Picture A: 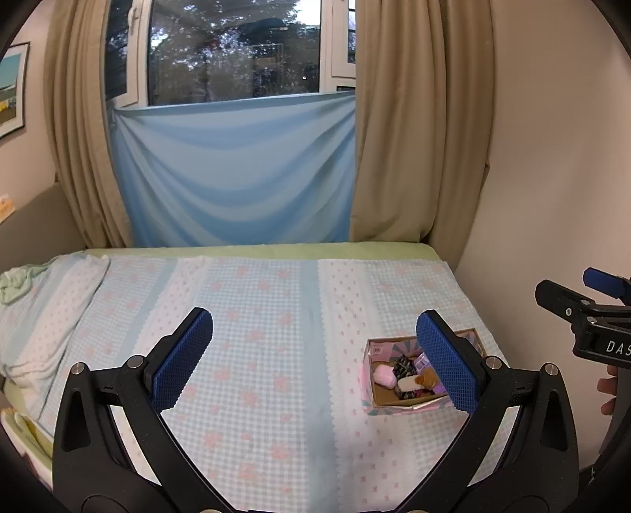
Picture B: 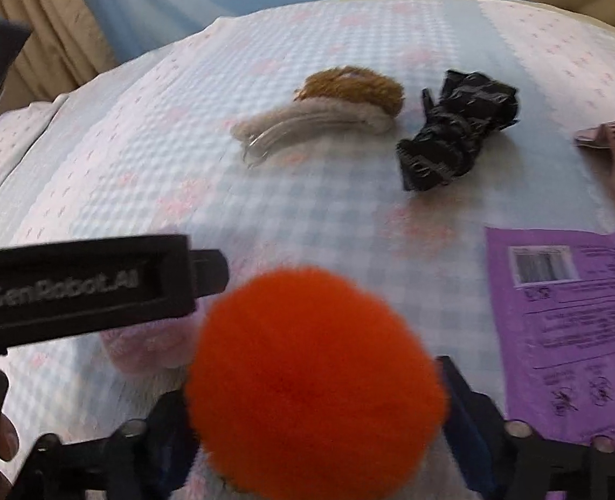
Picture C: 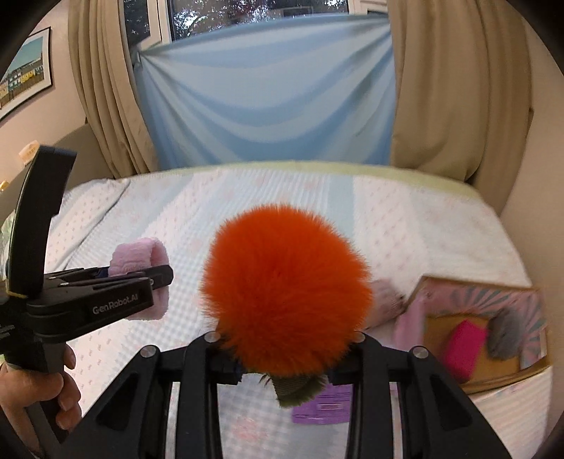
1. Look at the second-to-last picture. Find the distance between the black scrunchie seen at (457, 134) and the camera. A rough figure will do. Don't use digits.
one hundred sixty-two millimetres
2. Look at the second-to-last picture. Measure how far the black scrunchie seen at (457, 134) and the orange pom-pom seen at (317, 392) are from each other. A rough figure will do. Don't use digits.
one hundred fifty-six millimetres
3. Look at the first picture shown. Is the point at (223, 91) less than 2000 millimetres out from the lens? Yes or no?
yes
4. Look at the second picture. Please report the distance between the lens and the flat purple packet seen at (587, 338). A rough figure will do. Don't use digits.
one hundred six millimetres
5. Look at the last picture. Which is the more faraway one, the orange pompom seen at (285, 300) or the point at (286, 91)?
the point at (286, 91)
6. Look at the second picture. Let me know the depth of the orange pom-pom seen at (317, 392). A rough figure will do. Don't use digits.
seventy-two millimetres
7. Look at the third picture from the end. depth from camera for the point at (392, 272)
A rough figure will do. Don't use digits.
eight hundred eighty-four millimetres
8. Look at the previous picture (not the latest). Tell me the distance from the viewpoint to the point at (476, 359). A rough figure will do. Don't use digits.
one hundred nineteen millimetres
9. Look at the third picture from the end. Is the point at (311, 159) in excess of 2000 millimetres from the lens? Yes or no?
no
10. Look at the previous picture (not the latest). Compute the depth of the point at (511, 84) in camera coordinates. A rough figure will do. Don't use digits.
two hundred twenty-four millimetres
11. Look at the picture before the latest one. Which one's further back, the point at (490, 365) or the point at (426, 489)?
the point at (490, 365)
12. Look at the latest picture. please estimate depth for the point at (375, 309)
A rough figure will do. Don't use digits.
three hundred six millimetres
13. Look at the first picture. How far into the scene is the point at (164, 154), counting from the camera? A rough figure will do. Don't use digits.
nine hundred forty-four millimetres
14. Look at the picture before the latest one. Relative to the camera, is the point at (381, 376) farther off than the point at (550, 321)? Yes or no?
no
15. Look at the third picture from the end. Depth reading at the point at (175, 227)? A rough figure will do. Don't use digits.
one thousand one hundred sixty-two millimetres
